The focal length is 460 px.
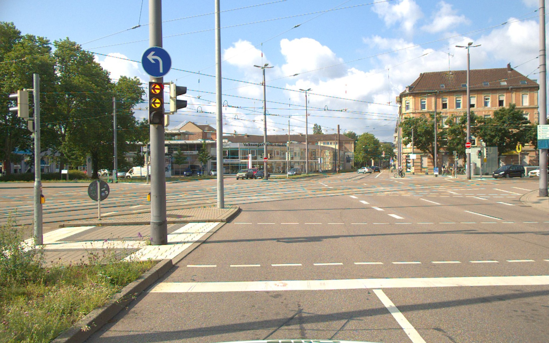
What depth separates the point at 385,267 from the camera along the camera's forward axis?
24.1ft

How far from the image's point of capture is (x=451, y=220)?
14613mm

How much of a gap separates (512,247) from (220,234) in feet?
21.0

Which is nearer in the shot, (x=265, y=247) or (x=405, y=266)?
(x=405, y=266)

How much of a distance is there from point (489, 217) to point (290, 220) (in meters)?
6.89

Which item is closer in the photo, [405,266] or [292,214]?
[405,266]

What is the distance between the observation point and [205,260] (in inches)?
310

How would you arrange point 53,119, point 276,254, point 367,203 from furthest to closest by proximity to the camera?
1. point 53,119
2. point 367,203
3. point 276,254

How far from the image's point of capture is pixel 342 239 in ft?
34.0

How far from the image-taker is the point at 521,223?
1396 cm

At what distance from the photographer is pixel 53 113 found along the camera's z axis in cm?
6078

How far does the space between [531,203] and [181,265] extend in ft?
63.4

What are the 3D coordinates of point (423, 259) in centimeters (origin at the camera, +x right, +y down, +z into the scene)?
(253, 151, 804)

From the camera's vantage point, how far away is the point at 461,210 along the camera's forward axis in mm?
18125

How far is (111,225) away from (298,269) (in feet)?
24.8

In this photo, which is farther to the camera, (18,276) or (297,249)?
(297,249)

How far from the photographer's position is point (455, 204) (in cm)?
2084

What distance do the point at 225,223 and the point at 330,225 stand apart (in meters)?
2.99

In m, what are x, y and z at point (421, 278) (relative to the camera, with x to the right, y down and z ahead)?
(2.06, 1.51, 6.68)

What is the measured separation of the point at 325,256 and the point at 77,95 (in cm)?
6308

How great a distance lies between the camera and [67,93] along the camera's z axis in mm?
64194

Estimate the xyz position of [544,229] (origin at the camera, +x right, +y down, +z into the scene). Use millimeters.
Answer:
(7263, 1580, 12627)

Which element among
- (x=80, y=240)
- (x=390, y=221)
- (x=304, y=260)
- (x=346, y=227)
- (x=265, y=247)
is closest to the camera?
(x=304, y=260)
